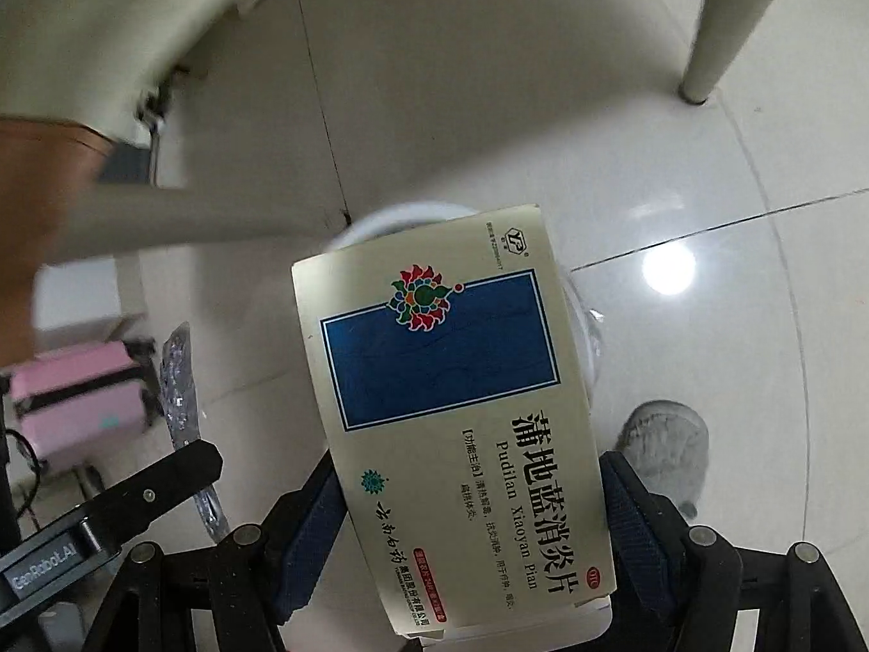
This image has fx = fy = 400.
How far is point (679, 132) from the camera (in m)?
0.400
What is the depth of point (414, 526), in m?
0.099
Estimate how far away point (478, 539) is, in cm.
9.9
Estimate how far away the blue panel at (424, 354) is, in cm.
10.3
